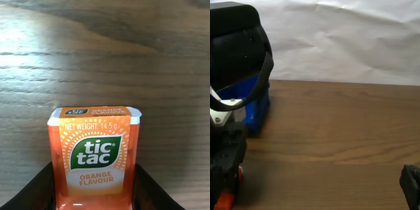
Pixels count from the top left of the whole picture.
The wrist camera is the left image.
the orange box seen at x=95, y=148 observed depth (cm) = 8.1
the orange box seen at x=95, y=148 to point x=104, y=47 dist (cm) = 4.5
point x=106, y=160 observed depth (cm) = 8.3
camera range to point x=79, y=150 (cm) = 8.0
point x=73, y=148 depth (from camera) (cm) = 8.0
